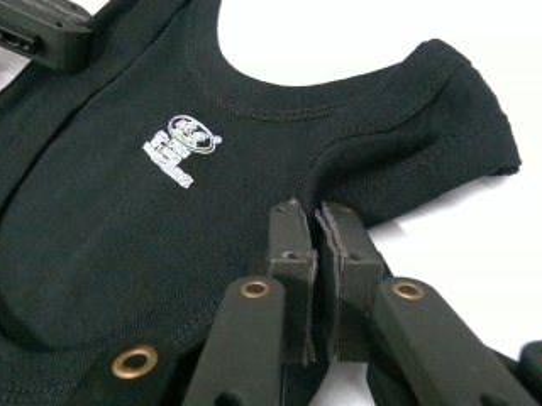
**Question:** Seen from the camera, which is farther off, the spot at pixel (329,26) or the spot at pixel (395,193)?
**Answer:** I'd go with the spot at pixel (329,26).

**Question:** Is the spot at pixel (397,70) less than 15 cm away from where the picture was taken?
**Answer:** yes

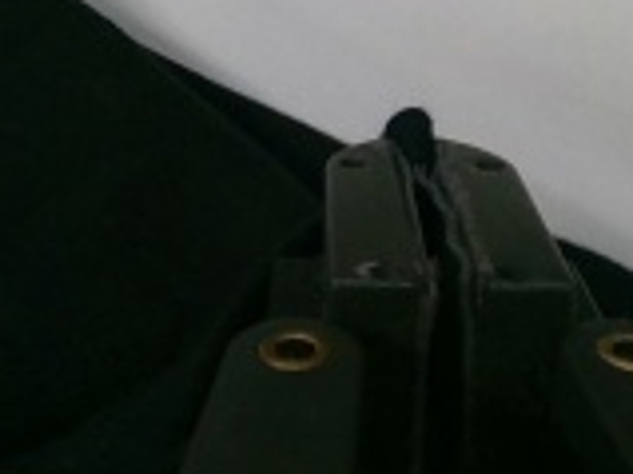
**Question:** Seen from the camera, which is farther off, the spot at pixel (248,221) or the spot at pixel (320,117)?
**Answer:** I'd go with the spot at pixel (320,117).

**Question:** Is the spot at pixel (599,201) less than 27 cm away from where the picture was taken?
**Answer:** yes

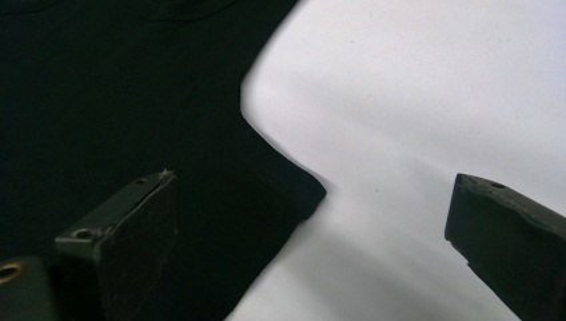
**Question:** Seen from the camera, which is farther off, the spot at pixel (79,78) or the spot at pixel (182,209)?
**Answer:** I'd go with the spot at pixel (79,78).

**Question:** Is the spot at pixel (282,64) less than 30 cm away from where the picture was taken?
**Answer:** yes

